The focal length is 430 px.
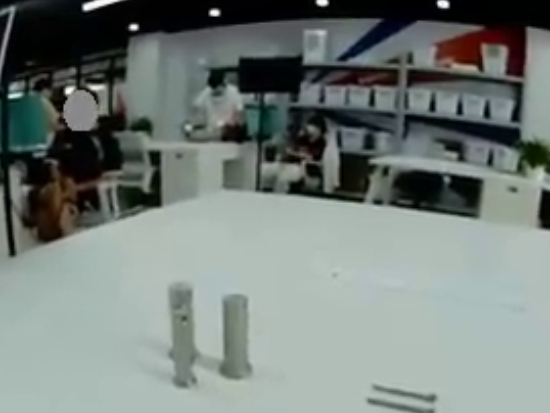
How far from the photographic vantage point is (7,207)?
5.549ft

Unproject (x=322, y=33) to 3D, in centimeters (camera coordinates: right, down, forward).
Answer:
(62.0, -236.1, 553.6)

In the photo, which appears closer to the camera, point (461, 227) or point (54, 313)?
point (54, 313)

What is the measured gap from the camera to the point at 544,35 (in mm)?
4536

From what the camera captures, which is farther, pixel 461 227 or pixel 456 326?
pixel 461 227

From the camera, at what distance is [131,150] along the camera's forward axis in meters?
3.912

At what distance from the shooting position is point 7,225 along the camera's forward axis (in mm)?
1734

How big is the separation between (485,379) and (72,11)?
2.054 m

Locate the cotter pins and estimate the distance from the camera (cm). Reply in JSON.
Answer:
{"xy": [403, 407], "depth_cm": 28.3}

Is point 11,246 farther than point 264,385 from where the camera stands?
Yes

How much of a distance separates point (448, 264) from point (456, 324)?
22.4 centimetres

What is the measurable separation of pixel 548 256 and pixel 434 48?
5.246m

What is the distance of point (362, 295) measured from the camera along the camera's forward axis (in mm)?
500

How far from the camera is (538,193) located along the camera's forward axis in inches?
101.75

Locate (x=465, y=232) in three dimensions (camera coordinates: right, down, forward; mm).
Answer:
(409, 46, 871)

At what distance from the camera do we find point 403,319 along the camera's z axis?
0.434m

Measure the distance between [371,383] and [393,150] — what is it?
527.1 centimetres

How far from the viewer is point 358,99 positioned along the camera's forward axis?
545.5cm
